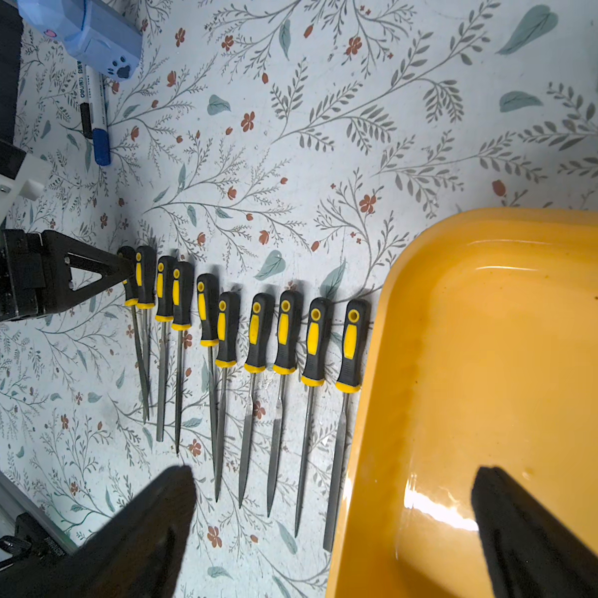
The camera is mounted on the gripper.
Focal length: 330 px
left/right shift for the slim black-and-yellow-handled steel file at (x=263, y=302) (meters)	left by 0.062
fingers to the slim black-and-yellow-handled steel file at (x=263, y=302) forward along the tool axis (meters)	0.177
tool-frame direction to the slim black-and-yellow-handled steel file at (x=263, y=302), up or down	down
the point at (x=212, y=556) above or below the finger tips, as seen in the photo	below
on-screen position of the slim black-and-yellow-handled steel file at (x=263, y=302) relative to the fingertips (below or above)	above
